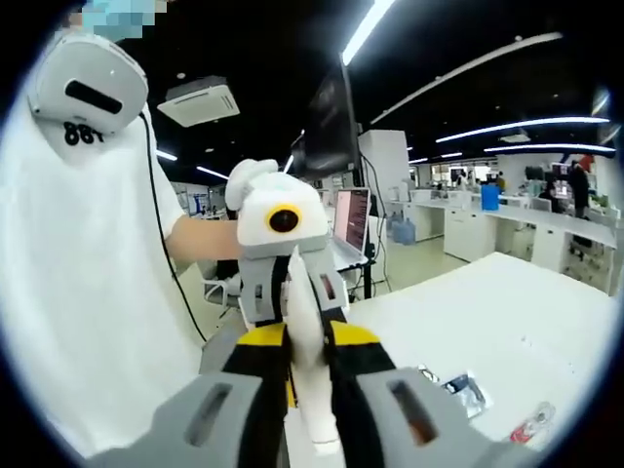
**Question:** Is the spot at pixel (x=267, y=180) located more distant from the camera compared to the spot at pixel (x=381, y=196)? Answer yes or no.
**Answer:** no

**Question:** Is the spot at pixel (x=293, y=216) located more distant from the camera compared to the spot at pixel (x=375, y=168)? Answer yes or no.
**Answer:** no

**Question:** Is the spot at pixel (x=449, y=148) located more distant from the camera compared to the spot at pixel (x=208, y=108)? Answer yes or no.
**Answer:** yes

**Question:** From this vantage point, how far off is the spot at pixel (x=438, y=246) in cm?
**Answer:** Looks like 312 centimetres.

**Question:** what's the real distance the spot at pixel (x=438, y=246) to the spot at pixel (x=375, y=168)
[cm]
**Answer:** Roughly 232 centimetres in a straight line.

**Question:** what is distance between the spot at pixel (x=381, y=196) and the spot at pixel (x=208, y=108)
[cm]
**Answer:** approx 394 centimetres

